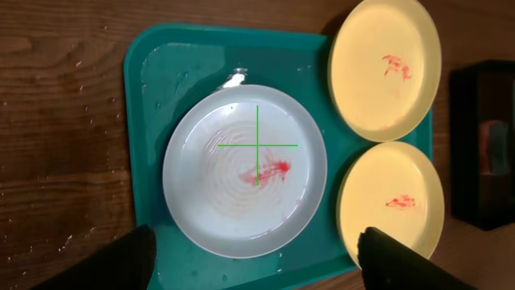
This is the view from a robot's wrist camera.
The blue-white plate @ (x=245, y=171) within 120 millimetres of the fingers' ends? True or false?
false

